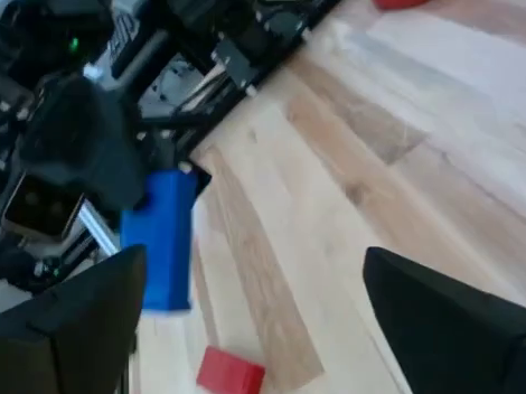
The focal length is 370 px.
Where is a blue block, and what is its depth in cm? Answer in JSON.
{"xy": [157, 226], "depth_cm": 16.3}
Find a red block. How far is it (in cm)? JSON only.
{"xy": [231, 376], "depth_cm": 30.2}
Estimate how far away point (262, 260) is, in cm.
36.4
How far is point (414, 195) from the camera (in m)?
0.28
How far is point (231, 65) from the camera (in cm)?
56.6
